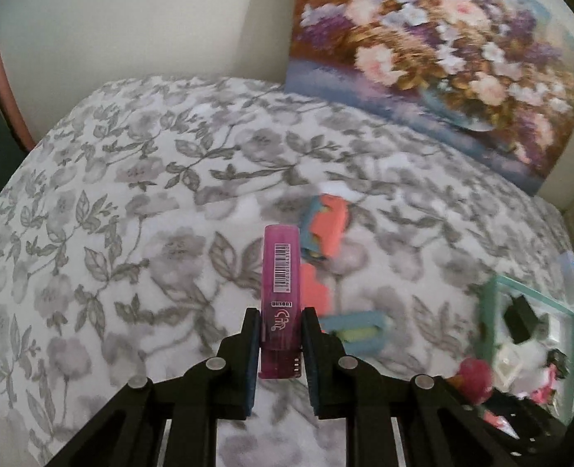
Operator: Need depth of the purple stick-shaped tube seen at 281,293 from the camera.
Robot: 0.121 m.
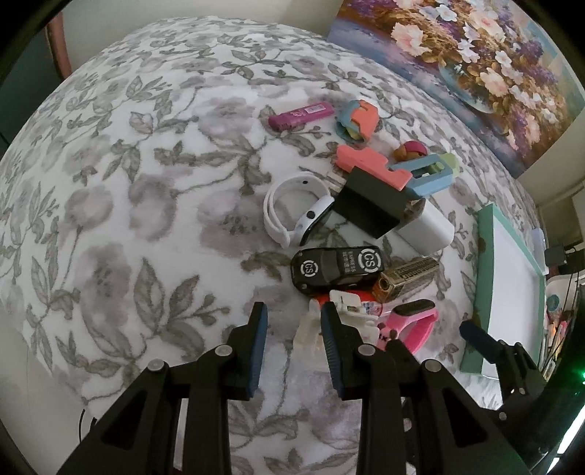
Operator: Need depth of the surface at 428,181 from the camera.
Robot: 0.168 m.
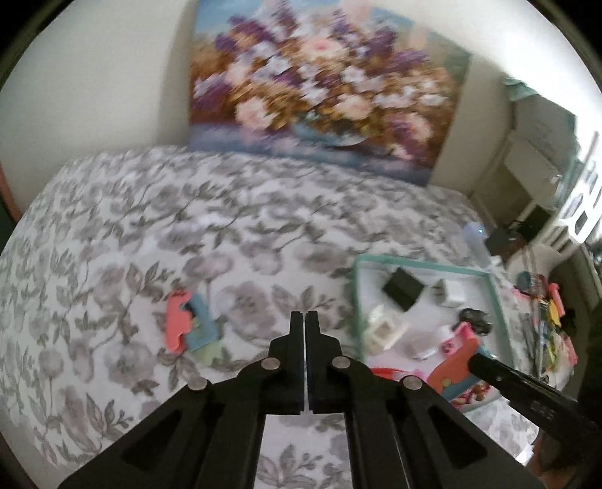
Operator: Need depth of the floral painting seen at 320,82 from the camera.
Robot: 0.359 m.
